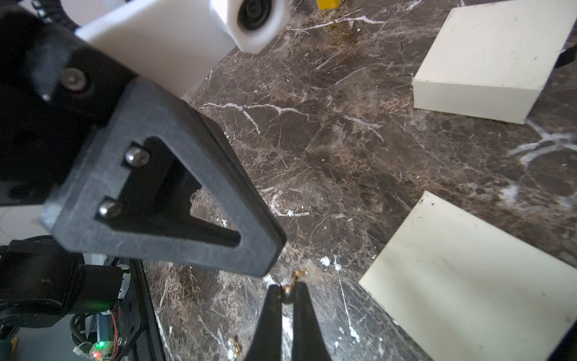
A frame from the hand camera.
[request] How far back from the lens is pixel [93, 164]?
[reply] 7.4 cm
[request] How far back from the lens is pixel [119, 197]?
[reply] 7.7 cm
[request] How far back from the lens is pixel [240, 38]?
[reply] 10.1 cm
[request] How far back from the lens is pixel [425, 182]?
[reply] 17.7 cm
